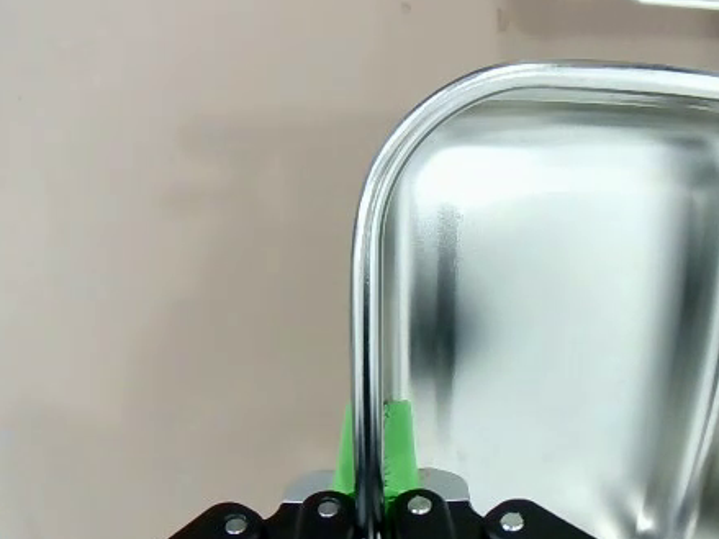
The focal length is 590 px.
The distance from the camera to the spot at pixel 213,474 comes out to 35.7 cm.
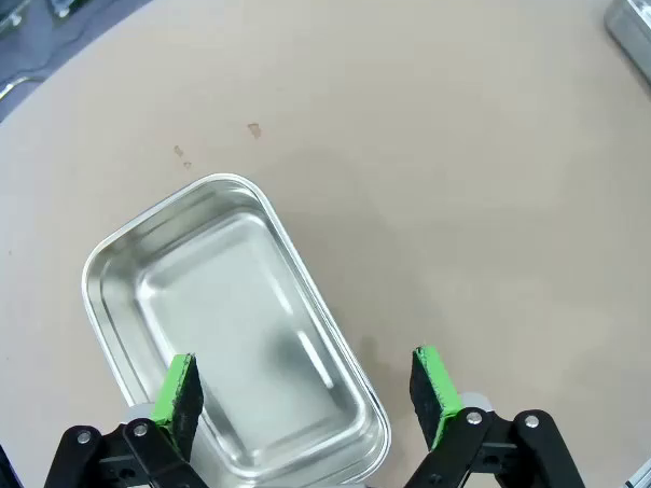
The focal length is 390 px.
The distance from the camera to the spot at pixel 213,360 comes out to 24.9 cm.
